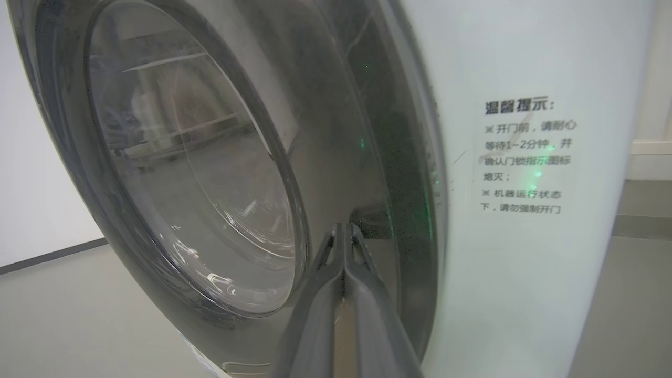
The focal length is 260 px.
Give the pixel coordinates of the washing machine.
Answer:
(504,294)

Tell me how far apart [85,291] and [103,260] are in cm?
20.7

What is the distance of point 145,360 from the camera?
1.929 feet

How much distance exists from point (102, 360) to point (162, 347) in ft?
0.51

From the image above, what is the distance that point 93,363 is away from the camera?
59.4 centimetres

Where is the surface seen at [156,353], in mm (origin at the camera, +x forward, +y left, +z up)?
(597, 428, -397)

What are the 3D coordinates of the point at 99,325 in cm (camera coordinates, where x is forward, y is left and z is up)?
(71.2, 68.1, -39.9)

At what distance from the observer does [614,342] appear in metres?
0.44

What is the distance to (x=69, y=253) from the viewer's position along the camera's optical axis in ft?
3.82

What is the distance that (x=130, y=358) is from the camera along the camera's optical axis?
595 millimetres

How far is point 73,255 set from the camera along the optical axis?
3.797ft

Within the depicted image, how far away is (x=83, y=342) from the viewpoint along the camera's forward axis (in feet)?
2.17

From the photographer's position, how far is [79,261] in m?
1.10
